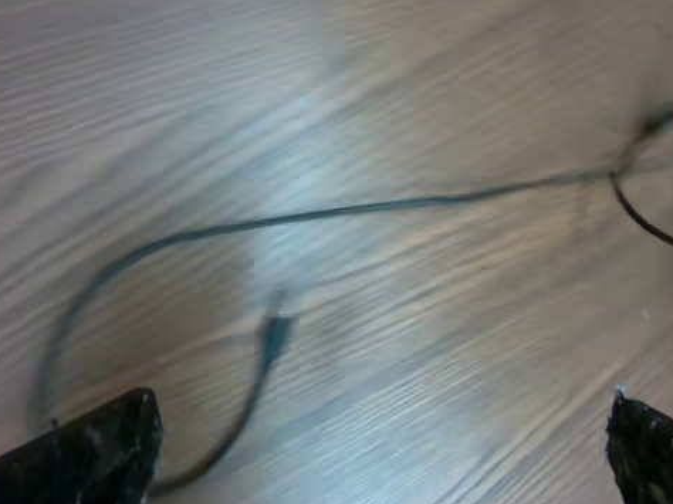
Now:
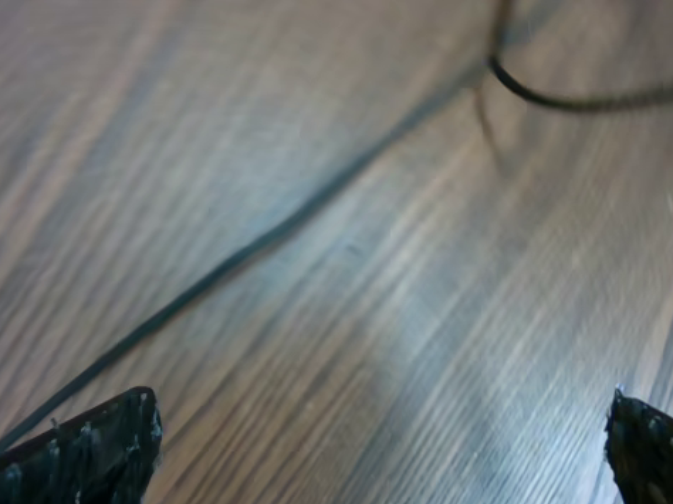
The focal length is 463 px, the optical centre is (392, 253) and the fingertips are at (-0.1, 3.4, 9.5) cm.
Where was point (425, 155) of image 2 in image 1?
[543, 206]
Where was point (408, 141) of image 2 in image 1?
[540, 191]
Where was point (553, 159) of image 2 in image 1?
[605, 251]
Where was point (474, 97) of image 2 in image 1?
[586, 191]
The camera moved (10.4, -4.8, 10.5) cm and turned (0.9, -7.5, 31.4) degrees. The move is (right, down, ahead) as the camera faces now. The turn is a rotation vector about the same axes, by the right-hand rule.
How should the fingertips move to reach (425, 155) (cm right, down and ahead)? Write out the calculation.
Match in image 1: (543, 206)
Lens distortion: small
Without the rotation = (543, 206) rotated by (-0.9, 7.5, -31.4) degrees = (562, 119)
Parallax in x = 562 − 425 = 137 px
Pixels from centre = 562 − 392 = 170 px
Depth = (focal length × move right − pixels from centre × move ahead) / parallax = (463 × 10.4 − 170 × 10.5) / 137 = (4815.2 − 1785) / 137 = 3030.2 / 137 = 22.1 cm
Right of the camera = (x − centre x) × depth / focal length = (425 − 392) × 22.1 / 463 = 1.6 cm
Down from the camera = (y − centre y) × depth / focal length = (155 − 253) × 22.1 / 463 = -4.7 cm
From the fingertips = (right, down, depth) − fingertips = (1.6, -4.7, 22.1) − (-0.1, 3.4, 9.5) = (1.7, -8.1, 12.6) cm
Between the fingers? no
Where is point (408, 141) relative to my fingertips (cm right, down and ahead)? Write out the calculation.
Match in image 1: (540, 191)
Lens distortion: small
Without the rotation = (540, 191) rotated by (-0.9, 7.5, -31.4) degrees = (551, 108)
Parallax in x = 551 − 408 = 143 px
Pixels from centre = 551 − 392 = 159 px
Depth = (focal length × move right − pixels from centre × move ahead) / parallax = (463 × 10.4 − 159 × 10.5) / 143 = (4815.2 − 1669.5) / 143 = 3145.7 / 143 = 22.0 cm
Right of the camera = (x − centre x) × depth / focal length = (408 − 392) × 22.0 / 463 = 0.8 cm
Down from the camera = (y − centre y) × depth / focal length = (141 − 253) × 22.0 / 463 = -5.3 cm
From the fingertips = (right, down, depth) − fingertips = (0.8, -5.3, 22.0) − (-0.1, 3.4, 9.5) = (0.9, -8.7, 12.5) cm
Between the fingers? no
